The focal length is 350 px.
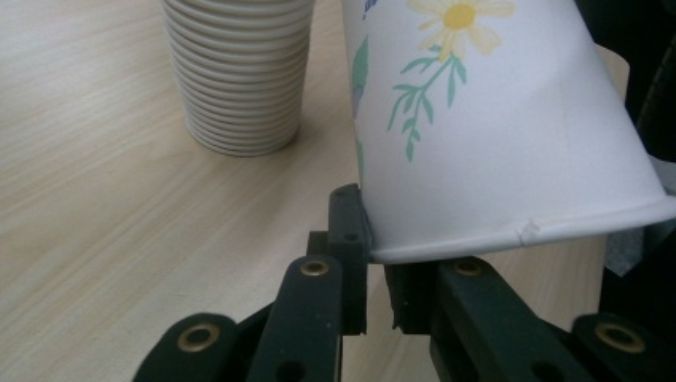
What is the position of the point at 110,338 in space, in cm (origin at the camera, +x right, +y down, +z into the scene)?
(-9.3, 6.0, 14.0)

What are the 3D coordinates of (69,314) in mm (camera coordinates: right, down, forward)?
(-112, 51, 143)

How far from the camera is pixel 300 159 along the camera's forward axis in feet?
0.709

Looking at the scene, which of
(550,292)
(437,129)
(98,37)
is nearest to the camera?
(437,129)

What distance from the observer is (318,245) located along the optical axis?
0.290ft

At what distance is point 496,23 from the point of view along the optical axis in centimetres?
7.3

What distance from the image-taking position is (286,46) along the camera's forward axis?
0.537 feet

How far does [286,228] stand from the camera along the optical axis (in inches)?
7.33

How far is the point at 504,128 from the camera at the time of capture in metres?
0.070

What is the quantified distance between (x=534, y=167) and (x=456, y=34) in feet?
0.111

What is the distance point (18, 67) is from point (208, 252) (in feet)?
0.592

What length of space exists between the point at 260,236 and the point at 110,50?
7.22 inches

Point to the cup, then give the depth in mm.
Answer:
[496,144], 70 mm

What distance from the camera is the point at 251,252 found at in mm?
174

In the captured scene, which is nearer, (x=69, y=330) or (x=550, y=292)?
(x=69, y=330)

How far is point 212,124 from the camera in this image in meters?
0.191

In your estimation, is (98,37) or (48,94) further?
(98,37)

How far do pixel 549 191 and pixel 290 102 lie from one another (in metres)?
0.156
